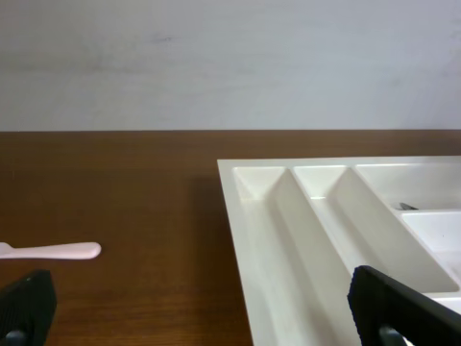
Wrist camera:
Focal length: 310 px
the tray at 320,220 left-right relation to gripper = Right.
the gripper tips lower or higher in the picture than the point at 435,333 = Higher.
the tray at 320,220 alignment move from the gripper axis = 12 cm right / 11 cm down.
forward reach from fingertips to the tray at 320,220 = 19 cm.
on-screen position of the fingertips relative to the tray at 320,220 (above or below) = Below.
